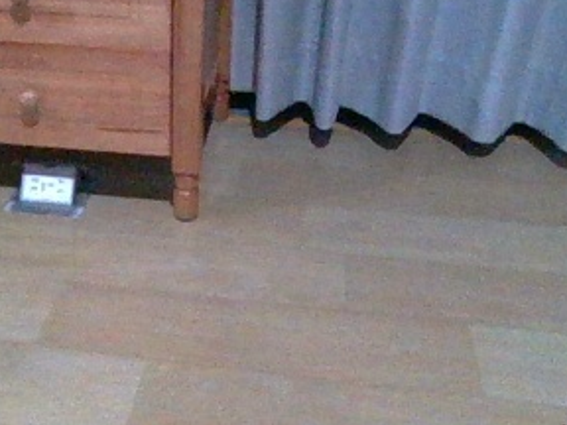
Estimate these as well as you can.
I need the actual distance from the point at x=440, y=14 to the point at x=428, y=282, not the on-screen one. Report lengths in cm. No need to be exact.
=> ~41 centimetres
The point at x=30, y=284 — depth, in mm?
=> It's about 976 millimetres away.
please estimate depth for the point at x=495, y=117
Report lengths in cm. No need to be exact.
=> Approximately 126 centimetres.
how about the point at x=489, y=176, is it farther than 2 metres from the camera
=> No.
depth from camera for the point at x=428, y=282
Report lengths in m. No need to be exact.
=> That's 1.05 metres.
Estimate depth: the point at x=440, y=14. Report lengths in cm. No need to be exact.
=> About 120 centimetres from the camera.
